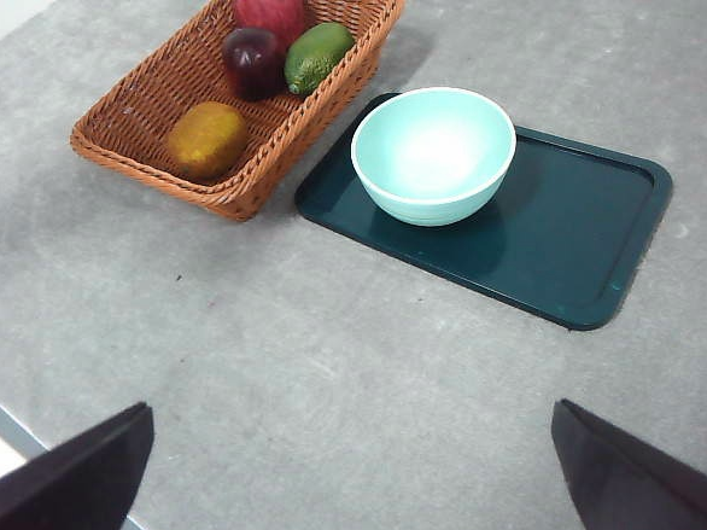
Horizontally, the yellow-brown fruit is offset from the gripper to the left.
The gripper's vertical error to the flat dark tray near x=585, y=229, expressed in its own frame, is 1.3 inches down.
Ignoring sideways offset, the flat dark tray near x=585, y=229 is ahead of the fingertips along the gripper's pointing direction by 11.3 inches.
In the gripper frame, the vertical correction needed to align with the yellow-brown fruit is 0.9 inches up.
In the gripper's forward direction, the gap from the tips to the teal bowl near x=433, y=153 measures 14.1 inches.
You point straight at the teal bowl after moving 2.6 inches right and 0.5 inches up.
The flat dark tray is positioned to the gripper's right.
